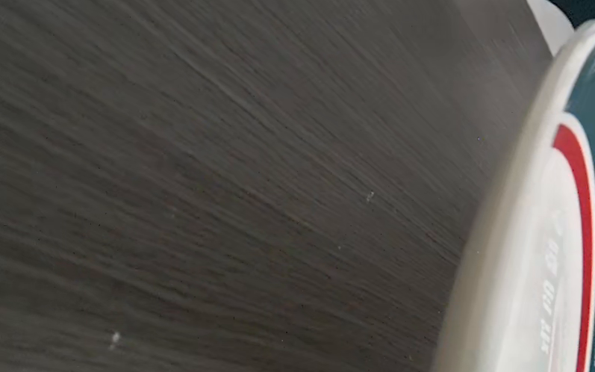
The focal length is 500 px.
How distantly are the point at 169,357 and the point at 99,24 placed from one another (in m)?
0.09

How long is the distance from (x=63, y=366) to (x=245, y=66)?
0.322ft

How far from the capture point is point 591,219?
172mm

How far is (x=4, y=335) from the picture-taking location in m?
0.12

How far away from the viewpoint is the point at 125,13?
150mm

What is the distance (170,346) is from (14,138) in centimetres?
6.1

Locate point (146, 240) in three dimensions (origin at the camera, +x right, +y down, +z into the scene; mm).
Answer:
(-39, 14, 147)

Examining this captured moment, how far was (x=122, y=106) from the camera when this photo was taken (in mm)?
147

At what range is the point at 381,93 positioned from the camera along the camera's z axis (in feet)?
0.75

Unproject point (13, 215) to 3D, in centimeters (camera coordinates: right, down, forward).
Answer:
(-6.1, 0.7, 12.7)

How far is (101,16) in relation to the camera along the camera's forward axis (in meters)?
0.15

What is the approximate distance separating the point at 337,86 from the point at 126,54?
8.6 centimetres

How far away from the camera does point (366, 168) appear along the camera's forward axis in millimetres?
218

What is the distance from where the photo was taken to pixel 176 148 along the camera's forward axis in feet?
0.51

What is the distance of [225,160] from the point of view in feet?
0.55

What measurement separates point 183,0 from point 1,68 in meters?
0.05

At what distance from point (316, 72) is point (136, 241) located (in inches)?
3.65

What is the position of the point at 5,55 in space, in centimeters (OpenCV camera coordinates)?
(-6.2, -2.6, 13.0)
